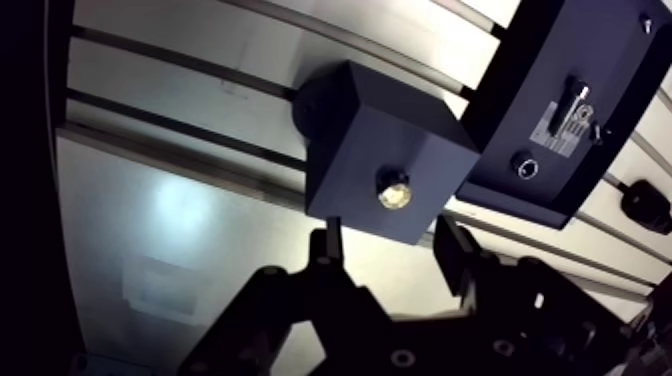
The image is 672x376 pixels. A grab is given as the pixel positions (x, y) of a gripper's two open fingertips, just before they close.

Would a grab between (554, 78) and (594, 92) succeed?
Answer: Yes

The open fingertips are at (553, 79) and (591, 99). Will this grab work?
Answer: Yes

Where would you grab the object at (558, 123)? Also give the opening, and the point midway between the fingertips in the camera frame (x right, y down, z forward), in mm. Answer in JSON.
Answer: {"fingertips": [[552, 93], [588, 107]], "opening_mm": 43, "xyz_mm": [187, -68, 237]}

